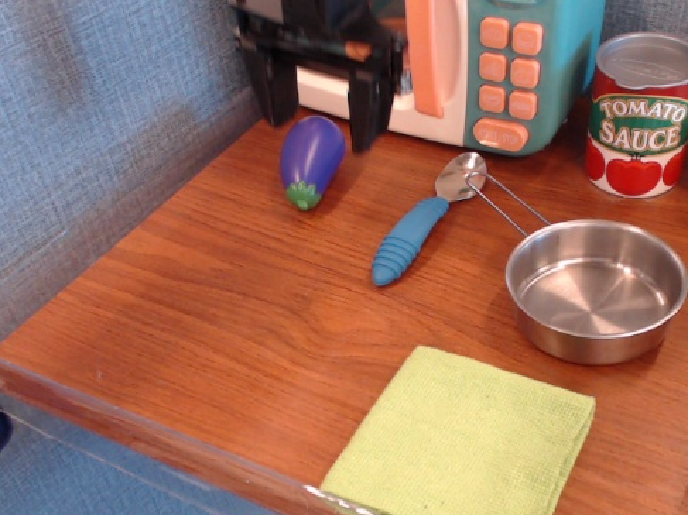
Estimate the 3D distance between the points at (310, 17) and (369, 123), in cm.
6.0
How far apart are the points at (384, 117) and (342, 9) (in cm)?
6.5
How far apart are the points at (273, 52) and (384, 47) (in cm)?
7.1
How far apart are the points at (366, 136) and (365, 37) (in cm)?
5.3
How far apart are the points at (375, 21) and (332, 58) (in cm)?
2.9
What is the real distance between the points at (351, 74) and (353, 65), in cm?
0.5
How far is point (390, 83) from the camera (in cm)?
44.2
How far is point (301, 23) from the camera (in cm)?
43.1
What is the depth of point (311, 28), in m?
0.431
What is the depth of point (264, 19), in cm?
44.1
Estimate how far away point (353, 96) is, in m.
0.445
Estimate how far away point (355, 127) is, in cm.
46.0
